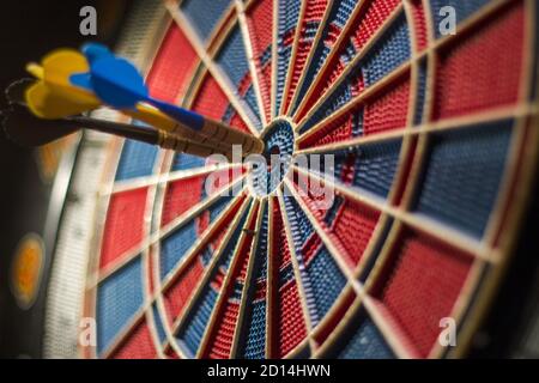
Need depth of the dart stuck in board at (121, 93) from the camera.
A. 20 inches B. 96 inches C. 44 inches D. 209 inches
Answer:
A
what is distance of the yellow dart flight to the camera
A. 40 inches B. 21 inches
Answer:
B
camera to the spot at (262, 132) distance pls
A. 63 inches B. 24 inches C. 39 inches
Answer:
B
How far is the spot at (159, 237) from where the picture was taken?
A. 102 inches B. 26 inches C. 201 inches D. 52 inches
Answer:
B
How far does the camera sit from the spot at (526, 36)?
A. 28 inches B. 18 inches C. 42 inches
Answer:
B
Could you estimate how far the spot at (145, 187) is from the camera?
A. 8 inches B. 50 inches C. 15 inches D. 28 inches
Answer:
D
